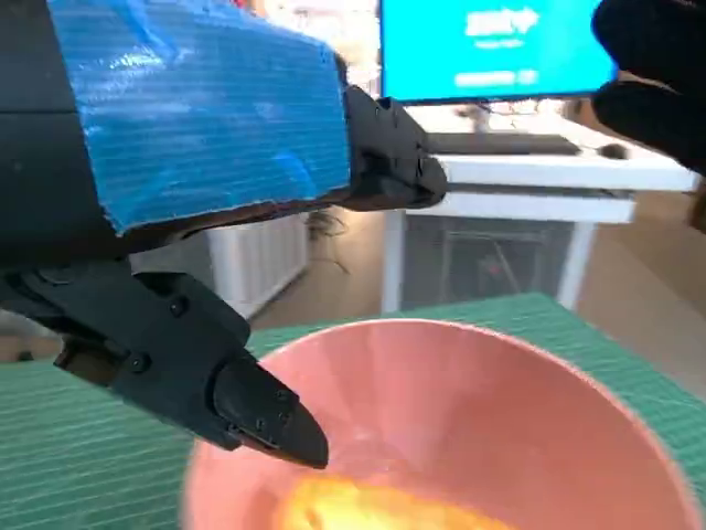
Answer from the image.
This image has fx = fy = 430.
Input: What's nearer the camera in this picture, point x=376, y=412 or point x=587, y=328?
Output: point x=376, y=412
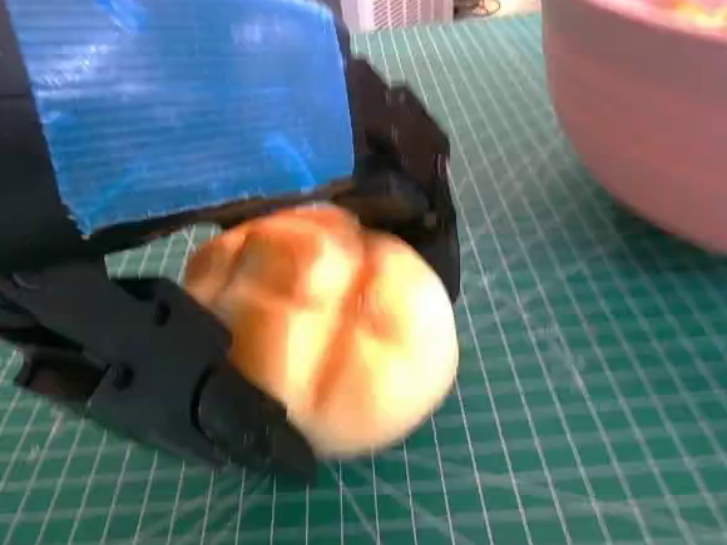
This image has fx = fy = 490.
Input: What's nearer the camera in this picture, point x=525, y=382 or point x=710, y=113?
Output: point x=710, y=113
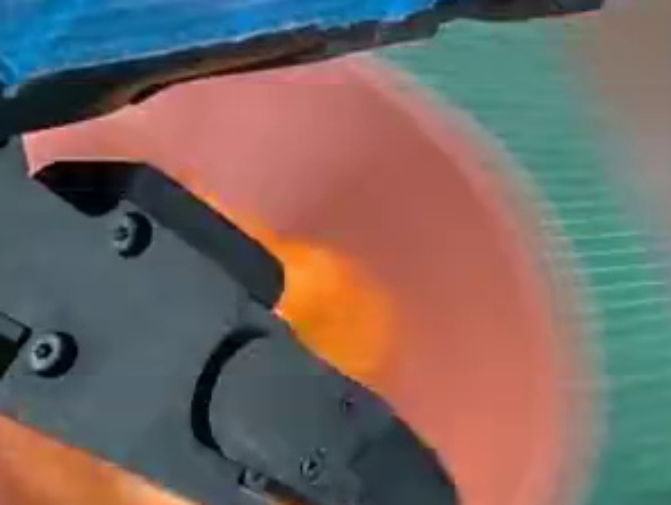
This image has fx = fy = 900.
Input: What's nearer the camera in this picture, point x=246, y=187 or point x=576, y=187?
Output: point x=246, y=187
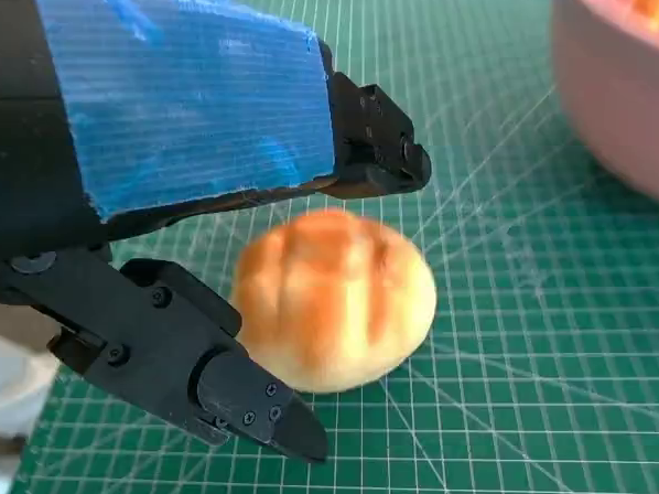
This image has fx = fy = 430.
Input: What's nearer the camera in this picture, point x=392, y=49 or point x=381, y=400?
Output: point x=381, y=400
